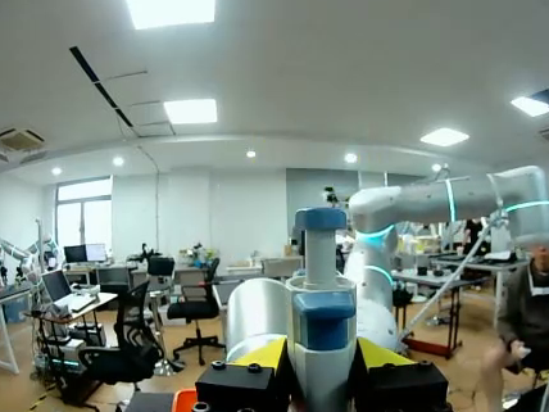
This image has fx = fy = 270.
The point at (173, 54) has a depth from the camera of 191 centimetres.
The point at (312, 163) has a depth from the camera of 536 centimetres.
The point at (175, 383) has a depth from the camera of 181 centimetres.
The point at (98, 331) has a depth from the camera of 183 centimetres.
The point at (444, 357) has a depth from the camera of 180 centimetres.
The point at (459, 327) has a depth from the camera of 236 centimetres.
